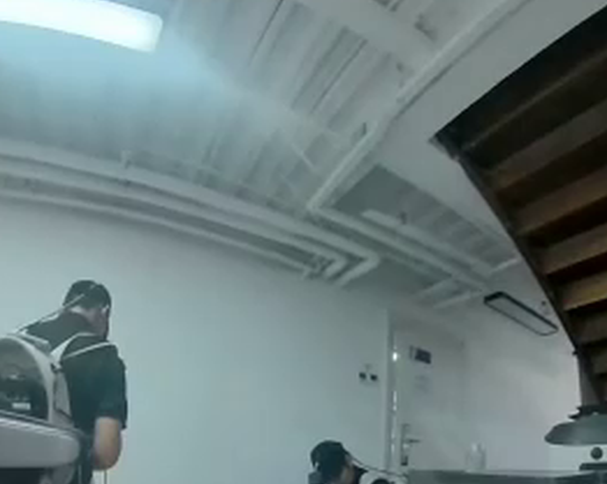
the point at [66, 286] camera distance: 1.87m
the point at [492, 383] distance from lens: 3.30m
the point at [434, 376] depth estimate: 2.92m
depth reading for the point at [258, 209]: 2.17m
